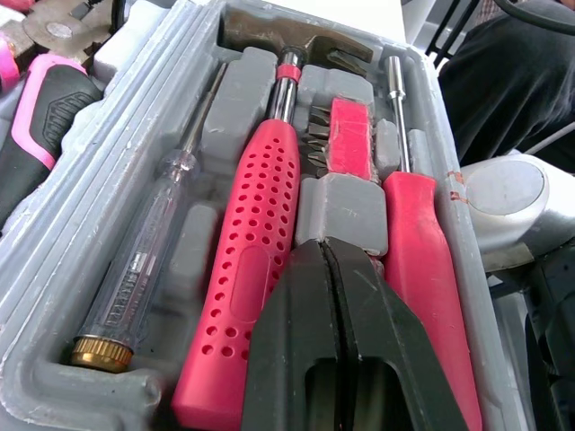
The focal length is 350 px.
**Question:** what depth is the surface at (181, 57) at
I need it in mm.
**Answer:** 135 millimetres

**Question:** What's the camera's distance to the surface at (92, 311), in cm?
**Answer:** 8.0 centimetres

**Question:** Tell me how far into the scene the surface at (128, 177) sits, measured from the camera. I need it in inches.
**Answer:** 3.9 inches

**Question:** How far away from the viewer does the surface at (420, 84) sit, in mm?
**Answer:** 171 millimetres

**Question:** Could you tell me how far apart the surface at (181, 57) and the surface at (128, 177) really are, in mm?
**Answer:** 62 millimetres

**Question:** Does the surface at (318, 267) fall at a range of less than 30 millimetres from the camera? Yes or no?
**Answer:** No

